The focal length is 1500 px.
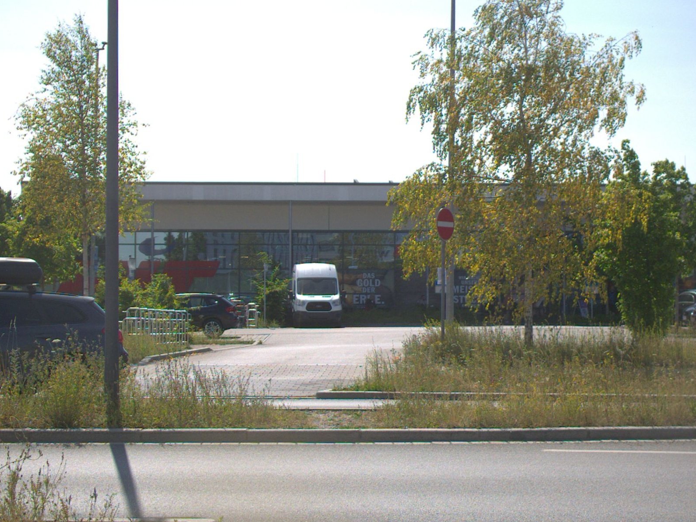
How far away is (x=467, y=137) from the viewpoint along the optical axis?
1151 inches

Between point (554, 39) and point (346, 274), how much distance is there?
3460cm

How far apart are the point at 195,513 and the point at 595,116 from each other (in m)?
19.3

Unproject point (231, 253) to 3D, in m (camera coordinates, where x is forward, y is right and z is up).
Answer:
(74.03, -5.76, 0.37)

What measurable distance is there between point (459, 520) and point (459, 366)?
1232 centimetres

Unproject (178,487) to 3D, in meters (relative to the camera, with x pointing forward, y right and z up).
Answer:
(11.22, -1.27, -1.68)

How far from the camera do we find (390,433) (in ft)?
45.6

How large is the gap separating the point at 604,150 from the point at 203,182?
142ft

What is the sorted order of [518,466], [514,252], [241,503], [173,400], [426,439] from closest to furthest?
[241,503], [518,466], [426,439], [173,400], [514,252]

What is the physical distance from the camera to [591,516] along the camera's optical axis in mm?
10122

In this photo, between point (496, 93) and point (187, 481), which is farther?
point (496, 93)

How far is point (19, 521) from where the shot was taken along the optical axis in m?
8.31

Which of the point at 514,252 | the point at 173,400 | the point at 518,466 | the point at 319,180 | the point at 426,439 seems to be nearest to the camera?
the point at 518,466

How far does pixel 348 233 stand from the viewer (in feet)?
243

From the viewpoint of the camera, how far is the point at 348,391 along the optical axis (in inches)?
799

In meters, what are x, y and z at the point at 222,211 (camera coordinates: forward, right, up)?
(74.00, -6.20, 2.44)

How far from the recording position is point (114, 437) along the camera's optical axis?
13.9 meters

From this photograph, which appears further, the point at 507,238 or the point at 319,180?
the point at 319,180

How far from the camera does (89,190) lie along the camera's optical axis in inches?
1157

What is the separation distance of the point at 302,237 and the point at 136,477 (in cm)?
6239

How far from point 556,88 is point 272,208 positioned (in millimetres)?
46498

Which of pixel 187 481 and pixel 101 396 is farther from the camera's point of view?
pixel 101 396

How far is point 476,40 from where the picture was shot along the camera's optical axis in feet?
95.3
